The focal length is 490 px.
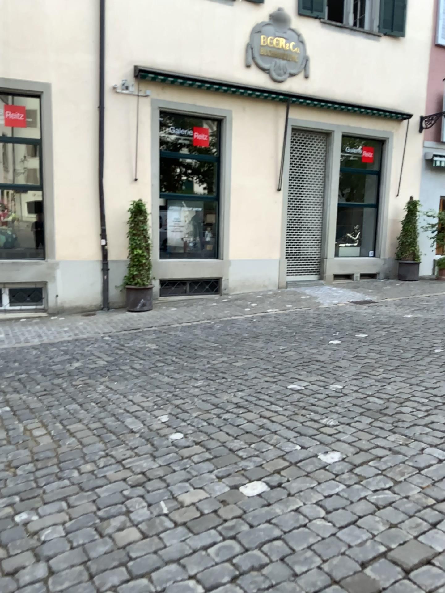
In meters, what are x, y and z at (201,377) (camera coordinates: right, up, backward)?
(-0.22, -0.84, -4.96)

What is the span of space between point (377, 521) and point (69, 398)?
3.09m

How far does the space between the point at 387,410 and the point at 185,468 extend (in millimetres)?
1674

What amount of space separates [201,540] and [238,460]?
800 mm

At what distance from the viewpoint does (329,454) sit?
120 inches

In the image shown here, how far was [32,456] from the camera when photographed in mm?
3307

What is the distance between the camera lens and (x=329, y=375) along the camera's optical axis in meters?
4.75

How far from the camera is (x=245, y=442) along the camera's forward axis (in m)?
3.31

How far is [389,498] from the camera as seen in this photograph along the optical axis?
2506mm

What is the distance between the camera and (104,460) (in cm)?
317

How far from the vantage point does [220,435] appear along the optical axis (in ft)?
11.3

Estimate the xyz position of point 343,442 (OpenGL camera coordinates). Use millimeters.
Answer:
(782, -966, -3205)

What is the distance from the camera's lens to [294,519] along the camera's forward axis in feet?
7.79

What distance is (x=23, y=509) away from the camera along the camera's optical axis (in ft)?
8.59

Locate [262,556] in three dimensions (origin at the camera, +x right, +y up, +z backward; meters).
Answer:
(0.17, -1.13, -2.12)

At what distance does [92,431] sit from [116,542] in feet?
4.96
